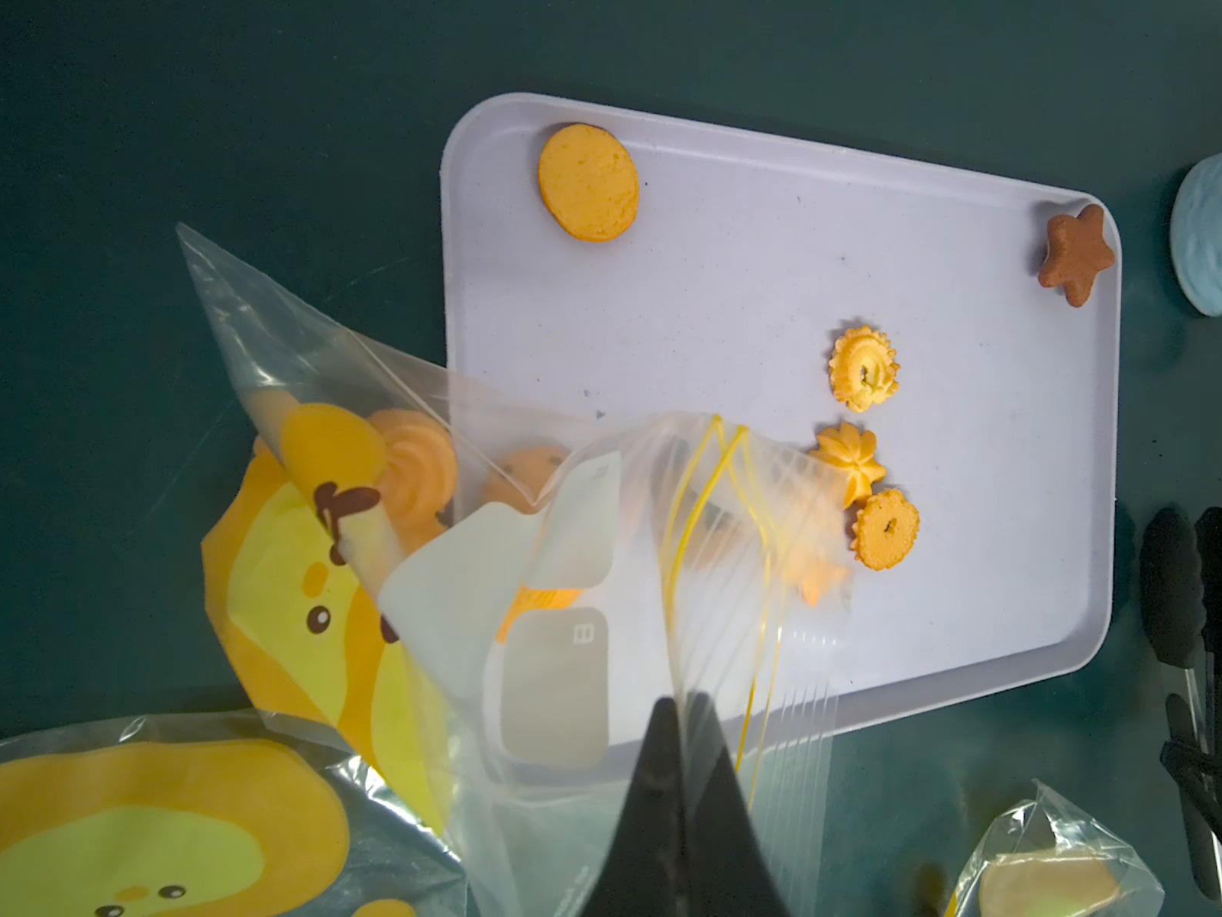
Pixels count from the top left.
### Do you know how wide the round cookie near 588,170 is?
1.6 inches.

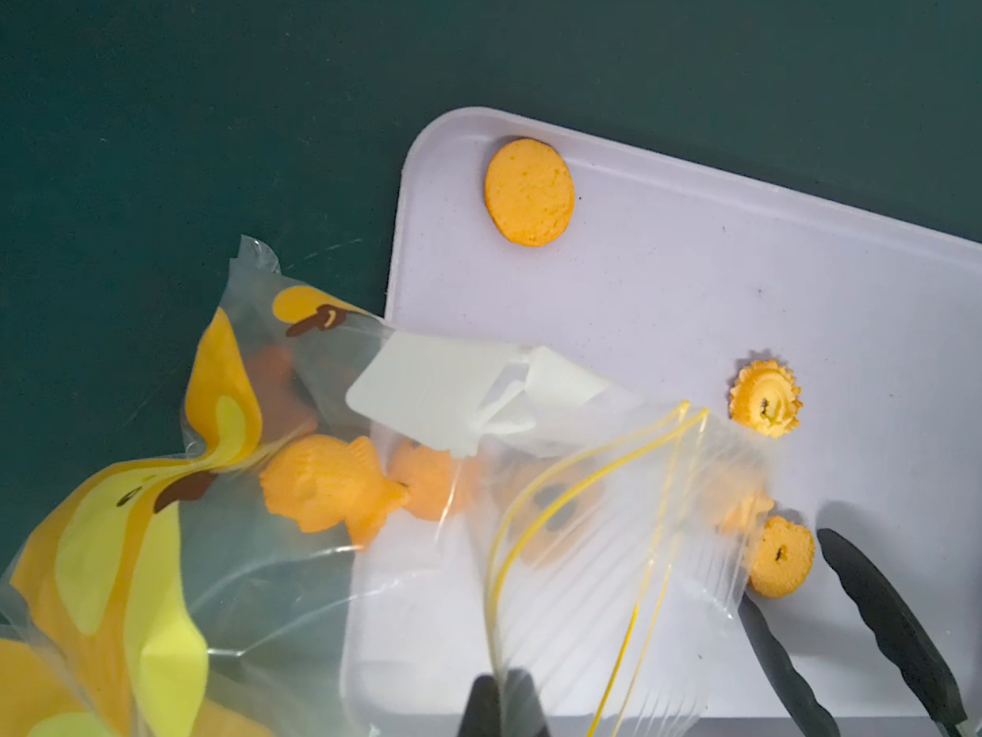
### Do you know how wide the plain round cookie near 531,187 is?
1.6 inches.

